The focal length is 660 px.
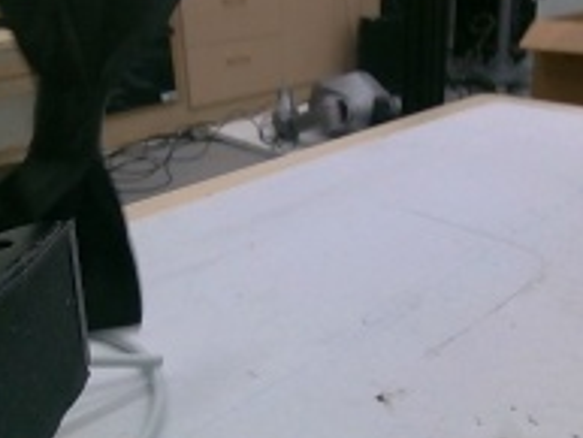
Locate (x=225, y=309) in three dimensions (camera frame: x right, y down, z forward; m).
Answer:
(-0.034, 0.047, 0.340)

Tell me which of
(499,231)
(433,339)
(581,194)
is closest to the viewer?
(433,339)

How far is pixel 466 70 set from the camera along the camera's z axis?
3629mm

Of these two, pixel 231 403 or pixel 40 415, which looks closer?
pixel 40 415

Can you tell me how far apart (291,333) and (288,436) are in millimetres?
71

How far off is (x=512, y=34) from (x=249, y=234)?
3676mm

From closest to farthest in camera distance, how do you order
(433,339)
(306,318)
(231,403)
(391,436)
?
(391,436) < (231,403) < (433,339) < (306,318)

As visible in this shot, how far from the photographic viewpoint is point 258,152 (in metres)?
2.69

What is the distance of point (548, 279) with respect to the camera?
35.5 cm

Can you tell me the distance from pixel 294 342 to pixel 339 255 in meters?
0.09

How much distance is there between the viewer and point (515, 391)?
0.27 m

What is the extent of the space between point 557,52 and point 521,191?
74.72 inches

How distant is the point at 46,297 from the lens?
0.08 m

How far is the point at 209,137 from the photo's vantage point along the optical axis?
292.0 centimetres

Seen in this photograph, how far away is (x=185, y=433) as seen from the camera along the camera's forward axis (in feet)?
0.84

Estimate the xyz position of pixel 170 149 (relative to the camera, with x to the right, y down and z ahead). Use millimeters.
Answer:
(-510, -294, 2795)

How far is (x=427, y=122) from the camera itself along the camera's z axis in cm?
65.9

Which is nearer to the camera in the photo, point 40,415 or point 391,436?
point 40,415

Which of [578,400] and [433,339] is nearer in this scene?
[578,400]

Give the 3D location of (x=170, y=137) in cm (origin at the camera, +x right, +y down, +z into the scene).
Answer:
(-53.7, -36.4, 294.7)

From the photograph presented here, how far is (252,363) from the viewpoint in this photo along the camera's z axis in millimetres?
295

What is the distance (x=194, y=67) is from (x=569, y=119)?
95.92 inches

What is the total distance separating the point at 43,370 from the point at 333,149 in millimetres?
551
